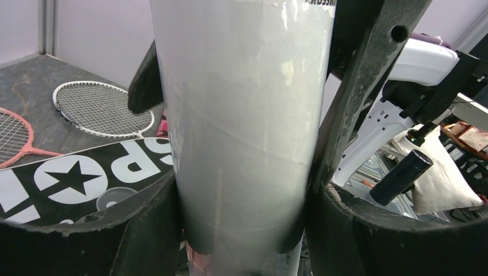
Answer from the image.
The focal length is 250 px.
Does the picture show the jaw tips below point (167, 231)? No.
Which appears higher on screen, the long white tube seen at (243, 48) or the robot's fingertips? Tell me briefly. The long white tube seen at (243, 48) is higher in the shot.
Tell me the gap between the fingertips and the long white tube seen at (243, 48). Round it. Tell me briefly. Something like 9 cm.
